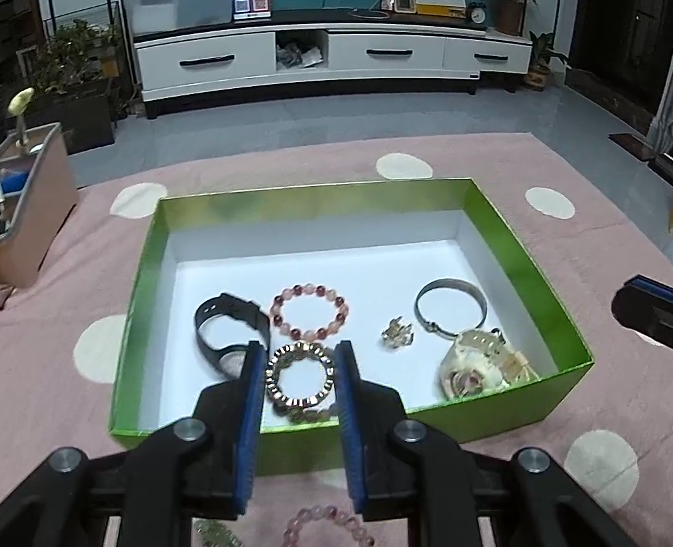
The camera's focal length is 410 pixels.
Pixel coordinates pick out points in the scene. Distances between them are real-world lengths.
Q1. What's the as-the-crow-flies distance from pixel [366, 211] to pixel [341, 497]?
A1. approx. 23.1 centimetres

Q2. Along the viewing direction, how far away is pixel [341, 497]?
A2. approx. 22.3 centimetres

Q3. Looking at this photo, is pixel [61, 246] or pixel [438, 152] farther from where the picture was taken?
A3. pixel [438, 152]

Q4. I want to know how far pixel [61, 246] is from pixel [371, 438].
A4. approx. 41.5 centimetres

Q5. What's the range from the camera to pixel [533, 251]?
A5. approx. 39.5 centimetres

